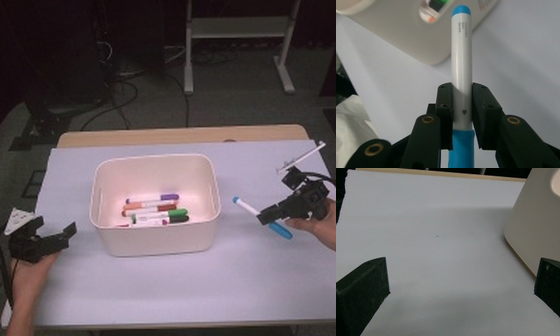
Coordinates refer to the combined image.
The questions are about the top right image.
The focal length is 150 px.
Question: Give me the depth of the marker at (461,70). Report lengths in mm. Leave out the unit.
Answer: 94

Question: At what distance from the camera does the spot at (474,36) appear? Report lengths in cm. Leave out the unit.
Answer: 23.6

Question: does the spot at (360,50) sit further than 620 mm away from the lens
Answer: Nope.

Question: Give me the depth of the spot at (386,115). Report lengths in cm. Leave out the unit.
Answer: 26.4

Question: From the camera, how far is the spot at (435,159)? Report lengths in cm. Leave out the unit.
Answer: 4.8

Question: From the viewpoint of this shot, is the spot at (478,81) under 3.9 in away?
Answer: Nope.

